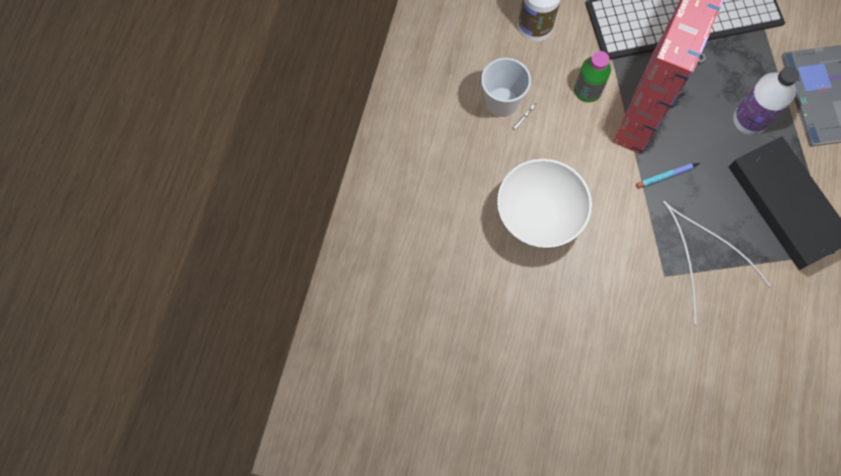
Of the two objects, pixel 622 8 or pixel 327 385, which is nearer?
pixel 327 385

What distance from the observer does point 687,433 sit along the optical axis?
4.126 ft

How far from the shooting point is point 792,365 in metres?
1.288

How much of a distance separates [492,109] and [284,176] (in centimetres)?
84.1

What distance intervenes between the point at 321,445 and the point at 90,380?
94.0 centimetres

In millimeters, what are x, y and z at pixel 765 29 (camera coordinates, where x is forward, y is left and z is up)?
(1478, -662, 401)

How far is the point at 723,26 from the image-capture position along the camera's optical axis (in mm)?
1466

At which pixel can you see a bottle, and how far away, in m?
[766,101], 1.309 m

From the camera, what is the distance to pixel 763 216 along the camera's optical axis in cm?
136.3

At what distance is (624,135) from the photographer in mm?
1372

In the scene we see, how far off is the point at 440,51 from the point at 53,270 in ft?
3.999

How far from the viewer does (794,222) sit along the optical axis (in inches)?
52.23

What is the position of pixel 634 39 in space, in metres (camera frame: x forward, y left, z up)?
(1.464, -0.406, 0.378)

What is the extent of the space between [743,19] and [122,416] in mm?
1657

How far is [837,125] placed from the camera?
1.402m

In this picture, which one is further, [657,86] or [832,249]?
[832,249]

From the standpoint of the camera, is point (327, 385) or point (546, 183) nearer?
point (327, 385)

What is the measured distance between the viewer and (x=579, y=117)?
4.698 feet
